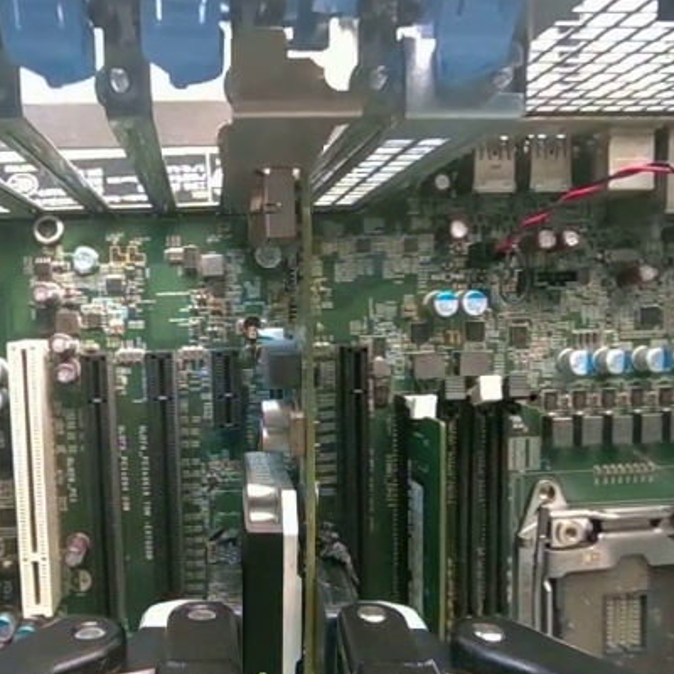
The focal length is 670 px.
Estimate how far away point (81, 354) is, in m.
0.21
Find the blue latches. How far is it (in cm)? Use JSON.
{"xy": [39, 14], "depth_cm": 8.9}
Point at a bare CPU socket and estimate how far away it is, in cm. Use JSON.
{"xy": [624, 583], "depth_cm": 22.6}
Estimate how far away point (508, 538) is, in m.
0.22
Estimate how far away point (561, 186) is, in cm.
20.3
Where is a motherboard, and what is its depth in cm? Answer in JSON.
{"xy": [142, 280], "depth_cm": 21.3}
